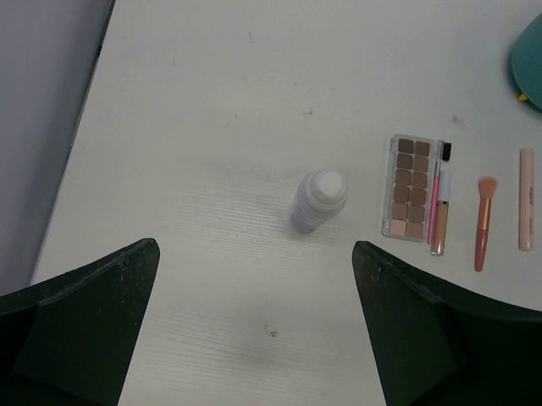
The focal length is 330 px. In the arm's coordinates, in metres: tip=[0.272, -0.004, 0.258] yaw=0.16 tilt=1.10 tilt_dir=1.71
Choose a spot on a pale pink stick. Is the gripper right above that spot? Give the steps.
Pale pink stick: pixel (435, 179)
Going straight down, the gripper lands at: (254, 267)
Error right in the image ≈ 0.223 m
Error up in the image ≈ 0.110 m
Image right, in the arm's axes = (cos(yaw), sin(yaw)) = (cos(0.16), sin(0.16)) = (0.987, 0.159)
Image up, in the arm's axes = (-sin(yaw), cos(yaw)) = (-0.159, 0.987)
Move = error right × image right + error up × image up = 0.223 × (0.987, 0.159) + 0.110 × (-0.159, 0.987) = (0.203, 0.144) m
Goal = tip + move = (0.272, -0.004) + (0.203, 0.144) = (0.475, 0.140) m
Distance to move = √(0.203² + 0.144²) = 0.249 m
Lined up (within 0.02 m)? 0.249 ≥ 0.02, so no
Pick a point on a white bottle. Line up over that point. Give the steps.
White bottle: pixel (320, 198)
Going straight down, the gripper lands at: (254, 267)
Error right in the image ≈ 0.048 m
Error up in the image ≈ 0.047 m
Image right, in the arm's axes = (cos(yaw), sin(yaw)) = (cos(0.16), sin(0.16)) = (0.987, 0.159)
Image up, in the arm's axes = (-sin(yaw), cos(yaw)) = (-0.159, 0.987)
Move = error right × image right + error up × image up = 0.048 × (0.987, 0.159) + 0.047 × (-0.159, 0.987) = (0.040, 0.054) m
Goal = tip + move = (0.272, -0.004) + (0.040, 0.054) = (0.312, 0.050) m
Distance to move = √(0.040² + 0.054²) = 0.067 m
Lined up before the move (within 0.02 m)? 0.067 ≥ 0.02, so no
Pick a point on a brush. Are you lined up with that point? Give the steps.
Brush: pixel (488, 183)
Going straight down, the gripper lands at: (254, 267)
Error right in the image ≈ 0.288 m
Error up in the image ≈ 0.105 m
Image right, in the arm's axes = (cos(yaw), sin(yaw)) = (cos(0.16), sin(0.16)) = (0.987, 0.159)
Image up, in the arm's axes = (-sin(yaw), cos(yaw)) = (-0.159, 0.987)
Move = error right × image right + error up × image up = 0.288 × (0.987, 0.159) + 0.105 × (-0.159, 0.987) = (0.268, 0.149) m
Goal = tip + move = (0.272, -0.004) + (0.268, 0.149) = (0.540, 0.145) m
Distance to move = √(0.268² + 0.149²) = 0.307 m
Lined up (within 0.02 m)? 0.307 ≥ 0.02, so no
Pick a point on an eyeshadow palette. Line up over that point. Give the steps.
Eyeshadow palette: pixel (412, 154)
Going straight down, the gripper lands at: (254, 267)
Error right in the image ≈ 0.196 m
Error up in the image ≈ 0.143 m
Image right, in the arm's axes = (cos(yaw), sin(yaw)) = (cos(0.16), sin(0.16)) = (0.987, 0.159)
Image up, in the arm's axes = (-sin(yaw), cos(yaw)) = (-0.159, 0.987)
Move = error right × image right + error up × image up = 0.196 × (0.987, 0.159) + 0.143 × (-0.159, 0.987) = (0.171, 0.172) m
Goal = tip + move = (0.272, -0.004) + (0.171, 0.172) = (0.443, 0.168) m
Distance to move = √(0.171² + 0.172²) = 0.243 m
Lined up before the move (within 0.02 m)? 0.243 ≥ 0.02, so no
